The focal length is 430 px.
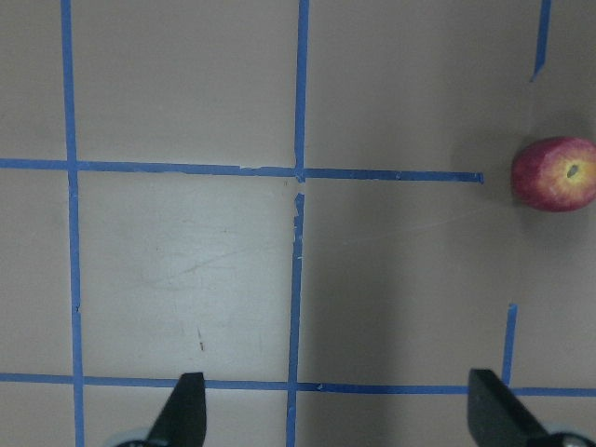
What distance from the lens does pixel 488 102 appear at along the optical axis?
44.8 cm

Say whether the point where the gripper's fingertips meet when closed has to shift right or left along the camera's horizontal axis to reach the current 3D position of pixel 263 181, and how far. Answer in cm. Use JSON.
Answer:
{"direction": "left", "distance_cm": 5.2}

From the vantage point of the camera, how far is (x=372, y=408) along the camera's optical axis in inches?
19.43

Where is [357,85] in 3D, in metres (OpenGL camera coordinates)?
(0.058, 0.144, -0.445)

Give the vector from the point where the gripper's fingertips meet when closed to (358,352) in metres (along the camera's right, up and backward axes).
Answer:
(0.052, -0.085, -0.325)

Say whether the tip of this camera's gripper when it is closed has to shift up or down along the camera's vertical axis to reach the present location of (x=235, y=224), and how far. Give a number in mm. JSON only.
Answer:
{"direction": "up", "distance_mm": 58}

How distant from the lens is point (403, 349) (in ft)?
1.590

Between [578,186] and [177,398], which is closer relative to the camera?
[177,398]

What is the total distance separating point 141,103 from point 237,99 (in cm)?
9.9

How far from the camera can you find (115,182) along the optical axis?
45.8 centimetres

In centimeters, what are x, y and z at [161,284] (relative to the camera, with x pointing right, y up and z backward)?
(-15.2, -6.5, -47.3)

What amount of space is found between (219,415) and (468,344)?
294 mm

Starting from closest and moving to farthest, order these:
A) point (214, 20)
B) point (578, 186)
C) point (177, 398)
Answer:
point (177, 398) → point (578, 186) → point (214, 20)

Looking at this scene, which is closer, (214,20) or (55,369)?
(214,20)

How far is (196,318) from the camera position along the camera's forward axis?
479 mm

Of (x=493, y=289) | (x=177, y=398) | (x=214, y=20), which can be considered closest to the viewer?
(x=177, y=398)

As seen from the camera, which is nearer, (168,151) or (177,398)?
(177,398)

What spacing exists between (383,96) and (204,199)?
21.6 cm

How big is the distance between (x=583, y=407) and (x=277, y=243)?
1.313 ft

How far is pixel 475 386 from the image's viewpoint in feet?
0.456

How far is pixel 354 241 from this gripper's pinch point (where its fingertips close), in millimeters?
313

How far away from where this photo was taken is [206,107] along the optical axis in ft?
1.469

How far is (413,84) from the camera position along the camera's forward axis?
1.461 ft

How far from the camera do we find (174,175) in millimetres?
457

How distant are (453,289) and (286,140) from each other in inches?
9.62

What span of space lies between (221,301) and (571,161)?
1.225 ft

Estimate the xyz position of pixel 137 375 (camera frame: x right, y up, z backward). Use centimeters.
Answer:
(-18.4, -17.0, -48.7)
